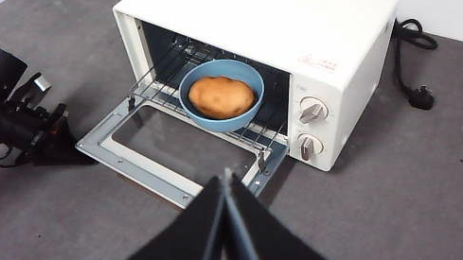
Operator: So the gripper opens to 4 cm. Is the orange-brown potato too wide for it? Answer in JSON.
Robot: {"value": true}
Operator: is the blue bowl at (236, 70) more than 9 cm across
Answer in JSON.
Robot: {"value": true}
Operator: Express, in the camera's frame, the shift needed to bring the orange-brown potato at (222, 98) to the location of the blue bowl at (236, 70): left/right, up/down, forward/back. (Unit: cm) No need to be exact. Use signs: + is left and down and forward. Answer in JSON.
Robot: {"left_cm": -2, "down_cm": -4, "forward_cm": 2}
